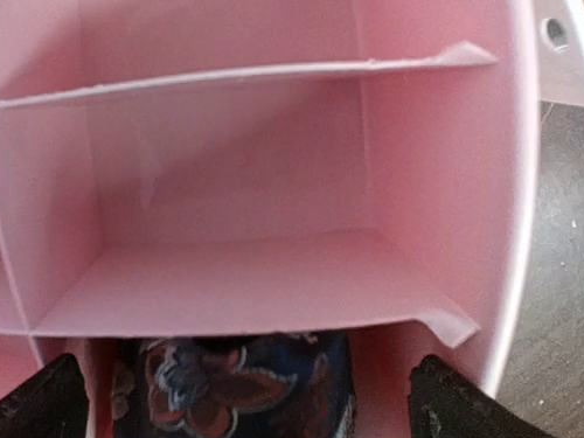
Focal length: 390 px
### Aligning with the pink tray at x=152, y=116. Lateral correction? Vertical correction? Roughly is fine. Reply in plain English.
Aiming the tool tip at the pink tray without moving forward requires 1 inch to the left and 2 inches up.

### With 1.5 inches more along my pointing direction, would I still be short of the pink tray? True or false?
True.

